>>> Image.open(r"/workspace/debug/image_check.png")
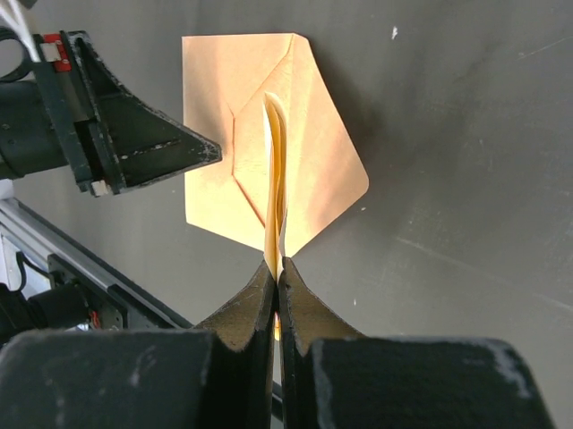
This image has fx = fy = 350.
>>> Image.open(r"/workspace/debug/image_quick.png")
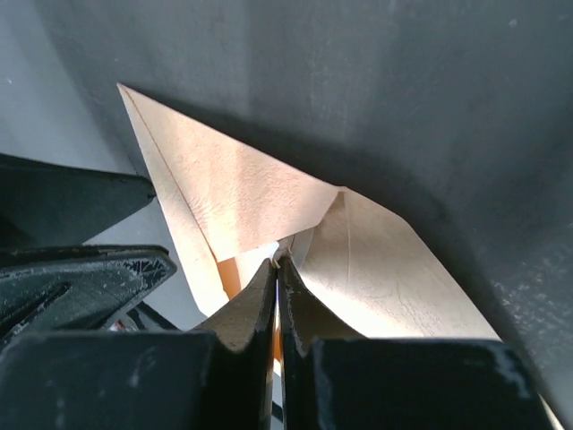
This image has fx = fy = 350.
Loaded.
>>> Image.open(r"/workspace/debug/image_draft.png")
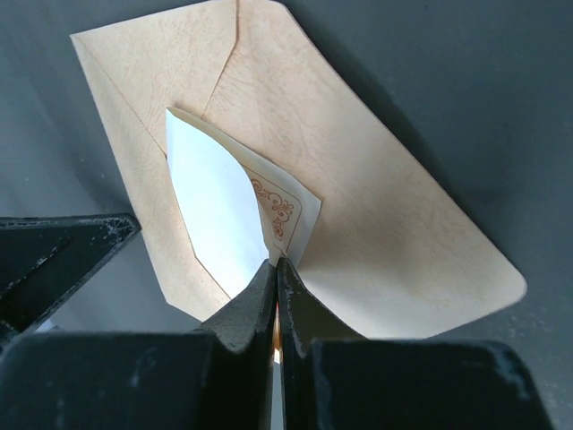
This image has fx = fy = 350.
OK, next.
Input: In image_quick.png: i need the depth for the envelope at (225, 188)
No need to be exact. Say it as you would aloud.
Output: fourteen centimetres
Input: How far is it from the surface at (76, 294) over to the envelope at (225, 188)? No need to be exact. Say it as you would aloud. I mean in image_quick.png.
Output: six centimetres
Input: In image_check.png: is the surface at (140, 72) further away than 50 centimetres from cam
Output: no
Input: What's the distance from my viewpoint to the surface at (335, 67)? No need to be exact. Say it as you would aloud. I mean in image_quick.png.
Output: nine centimetres
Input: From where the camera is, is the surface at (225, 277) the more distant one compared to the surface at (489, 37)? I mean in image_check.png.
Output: yes
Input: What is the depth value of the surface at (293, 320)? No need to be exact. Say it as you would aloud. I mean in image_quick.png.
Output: eight centimetres
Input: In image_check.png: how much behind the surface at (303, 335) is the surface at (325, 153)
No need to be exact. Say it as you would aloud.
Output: seventeen centimetres
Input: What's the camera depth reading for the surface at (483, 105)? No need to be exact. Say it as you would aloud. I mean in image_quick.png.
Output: seven centimetres
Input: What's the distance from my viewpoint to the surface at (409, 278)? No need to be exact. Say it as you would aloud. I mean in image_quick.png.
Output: eleven centimetres
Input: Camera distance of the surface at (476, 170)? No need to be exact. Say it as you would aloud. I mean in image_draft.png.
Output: nine centimetres
